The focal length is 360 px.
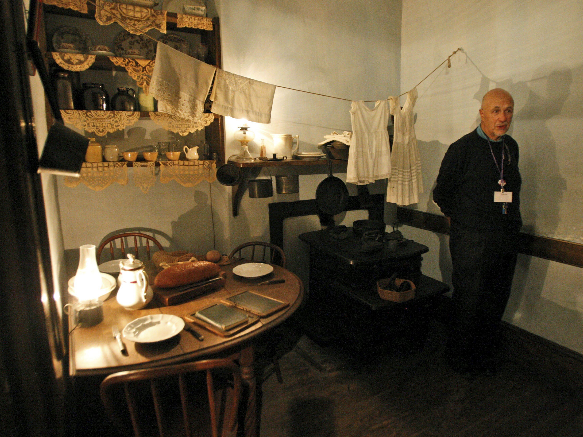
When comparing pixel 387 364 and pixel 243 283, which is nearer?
pixel 243 283

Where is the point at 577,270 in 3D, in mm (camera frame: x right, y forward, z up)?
(1809, 2226, -329)

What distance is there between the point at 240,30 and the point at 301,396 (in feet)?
8.50

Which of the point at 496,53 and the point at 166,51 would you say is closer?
the point at 166,51

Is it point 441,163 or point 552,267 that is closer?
point 552,267

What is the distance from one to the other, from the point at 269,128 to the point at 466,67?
65.4 inches

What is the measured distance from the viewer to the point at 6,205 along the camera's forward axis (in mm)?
651

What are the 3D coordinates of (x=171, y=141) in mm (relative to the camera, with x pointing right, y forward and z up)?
(-916, 2820, 589)

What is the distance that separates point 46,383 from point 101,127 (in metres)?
1.93

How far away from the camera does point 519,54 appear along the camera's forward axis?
2477 millimetres

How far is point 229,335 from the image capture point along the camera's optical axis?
5.12ft

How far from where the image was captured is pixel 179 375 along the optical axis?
1206 millimetres

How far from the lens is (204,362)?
1223mm

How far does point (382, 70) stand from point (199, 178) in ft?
6.64

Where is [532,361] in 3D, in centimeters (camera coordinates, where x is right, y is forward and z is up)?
(169, 247, -100)

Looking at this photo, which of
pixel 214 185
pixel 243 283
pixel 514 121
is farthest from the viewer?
pixel 214 185

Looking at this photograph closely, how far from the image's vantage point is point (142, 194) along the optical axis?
2.78 meters

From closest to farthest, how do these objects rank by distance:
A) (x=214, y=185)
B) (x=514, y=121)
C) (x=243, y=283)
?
1. (x=243, y=283)
2. (x=514, y=121)
3. (x=214, y=185)

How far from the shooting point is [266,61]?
2857 mm

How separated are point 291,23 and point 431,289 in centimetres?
234

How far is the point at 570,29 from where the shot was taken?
217 centimetres

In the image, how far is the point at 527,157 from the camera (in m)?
2.46

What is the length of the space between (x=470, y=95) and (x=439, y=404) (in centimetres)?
228
